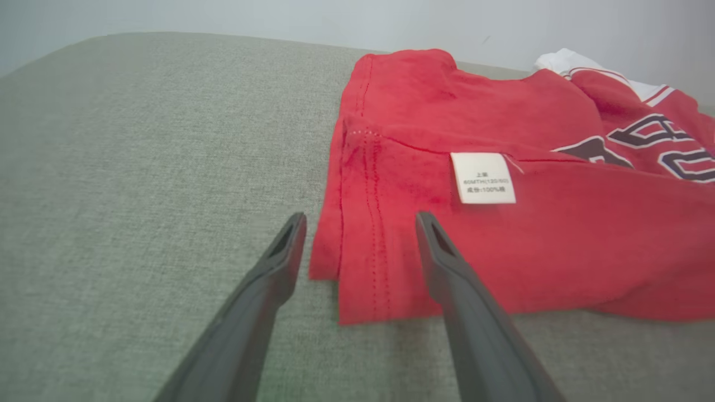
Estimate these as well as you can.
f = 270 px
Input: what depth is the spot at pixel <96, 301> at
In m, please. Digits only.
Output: 0.101
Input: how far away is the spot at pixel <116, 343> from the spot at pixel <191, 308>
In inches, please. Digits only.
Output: 1.1
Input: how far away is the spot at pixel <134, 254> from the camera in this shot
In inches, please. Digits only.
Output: 4.5
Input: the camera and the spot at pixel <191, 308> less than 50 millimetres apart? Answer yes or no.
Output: no
